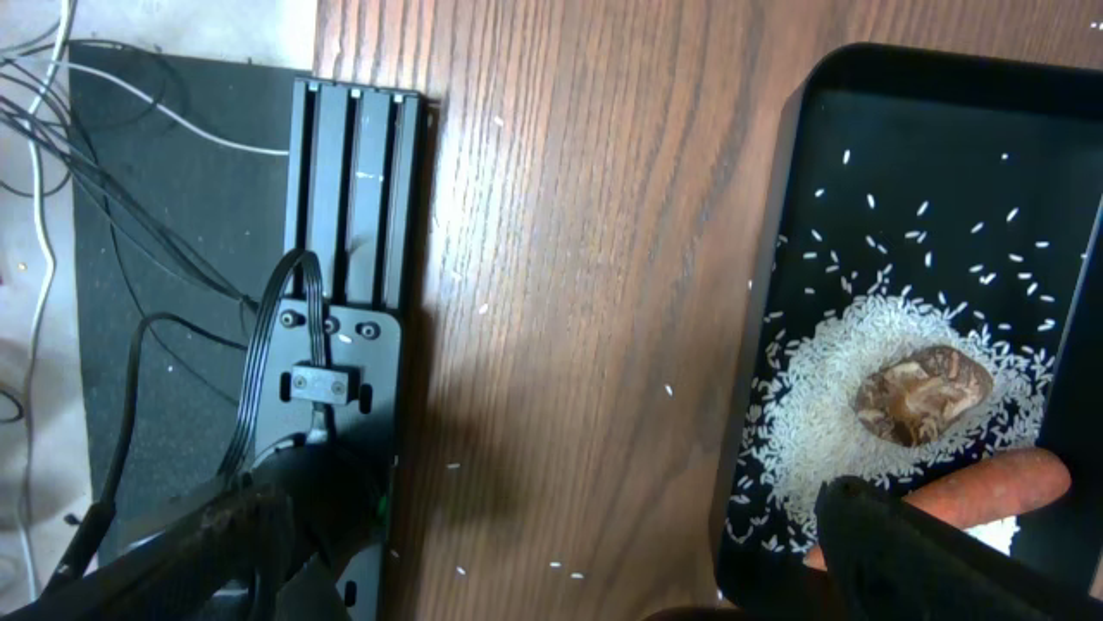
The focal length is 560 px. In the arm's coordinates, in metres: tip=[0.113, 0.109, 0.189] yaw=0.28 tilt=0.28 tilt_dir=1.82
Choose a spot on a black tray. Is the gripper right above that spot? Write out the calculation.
Black tray: at (971, 131)
Where the gripper would land: (552, 308)
Offset right in the picture ≈ 0.205 m
Offset up in the picture ≈ 0.091 m
Picture right, in the arm's axes = (cos(yaw), sin(yaw)) = (cos(0.28), sin(0.28)) = (0.961, 0.276)
Picture up, in the arm's axes = (-sin(yaw), cos(yaw)) = (-0.276, 0.961)
Move = offset right × picture right + offset up × picture up = 0.205 × (0.961, 0.276) + 0.091 × (-0.276, 0.961) = (0.172, 0.144) m
Target = tip + move = (0.113, 0.109) + (0.172, 0.144) = (0.285, 0.253) m
Distance to move = √(0.172² + 0.144²) = 0.224 m
Lined up (within 0.02 m)? 0.224 ≥ 0.02, so no
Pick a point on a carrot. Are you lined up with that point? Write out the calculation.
Carrot: at (1017, 482)
Where the gripper would land: (552, 308)
Offset right in the picture ≈ 0.234 m
Offset up in the picture ≈ -0.081 m
Picture right, in the arm's axes = (cos(yaw), sin(yaw)) = (cos(0.28), sin(0.28)) = (0.961, 0.276)
Picture up, in the arm's axes = (-sin(yaw), cos(yaw)) = (-0.276, 0.961)
Move = offset right × picture right + offset up × picture up = 0.234 × (0.961, 0.276) + (-0.081) × (-0.276, 0.961) = (0.247, -0.013) m
Target = tip + move = (0.113, 0.109) + (0.247, -0.013) = (0.360, 0.096) m
Distance to move = √(0.247² + (-0.013)²) = 0.247 m
Lined up (within 0.02 m)? 0.247 ≥ 0.02, so no
